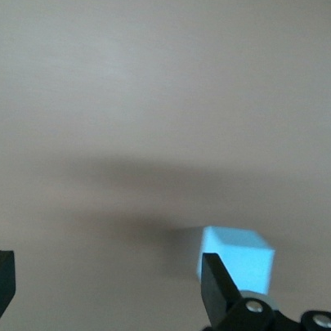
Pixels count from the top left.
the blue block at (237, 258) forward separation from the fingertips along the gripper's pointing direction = 15.0 centimeters
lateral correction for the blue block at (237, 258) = Right by 12.0 centimeters
